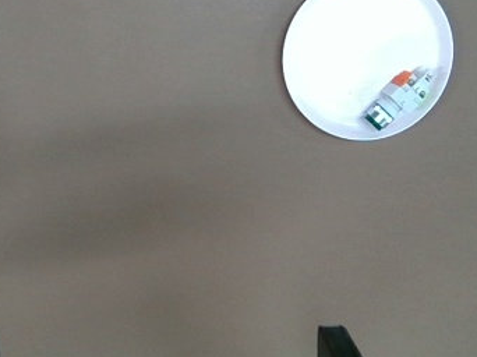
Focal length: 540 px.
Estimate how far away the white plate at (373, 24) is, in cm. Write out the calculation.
True size ≈ 18.4 cm
Opposite edges: (283, 55), (452, 55)
Apparent size = 452 - 283 = 169 px
Depth = focal length * true size / apparent size = 540 * 18.4 / 169 = 58.8 cm
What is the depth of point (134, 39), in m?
0.608
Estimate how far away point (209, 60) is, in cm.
61.0
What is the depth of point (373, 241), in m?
0.649
